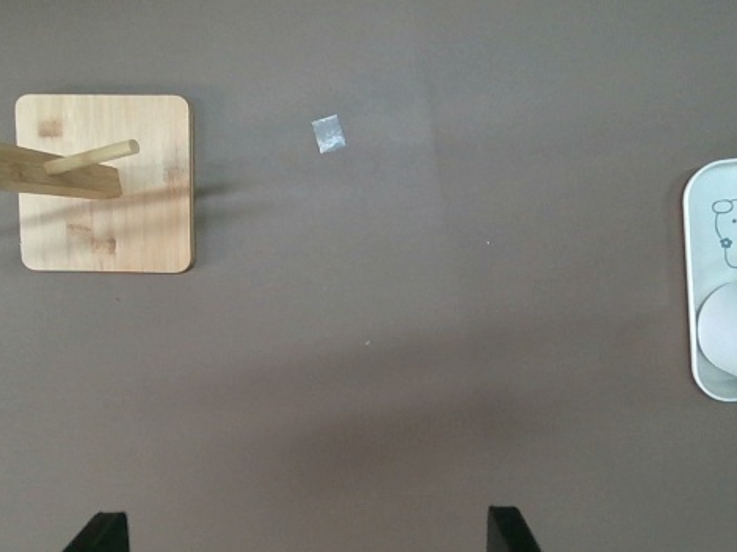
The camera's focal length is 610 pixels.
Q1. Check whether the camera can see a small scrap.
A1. Yes.

